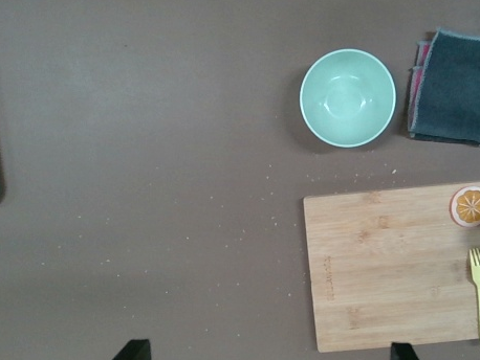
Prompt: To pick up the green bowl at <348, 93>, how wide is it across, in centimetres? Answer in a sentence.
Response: The green bowl at <348, 93> has a width of 12.1 centimetres.

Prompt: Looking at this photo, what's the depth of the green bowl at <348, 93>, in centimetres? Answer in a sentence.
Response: The green bowl at <348, 93> has a depth from the camera of 54.4 centimetres.

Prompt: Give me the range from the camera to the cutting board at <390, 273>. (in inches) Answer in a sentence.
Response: The cutting board at <390, 273> sits 23.1 inches from the camera.

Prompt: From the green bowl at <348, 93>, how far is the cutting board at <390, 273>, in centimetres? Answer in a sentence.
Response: The green bowl at <348, 93> and the cutting board at <390, 273> sit about 26.1 centimetres from each other.

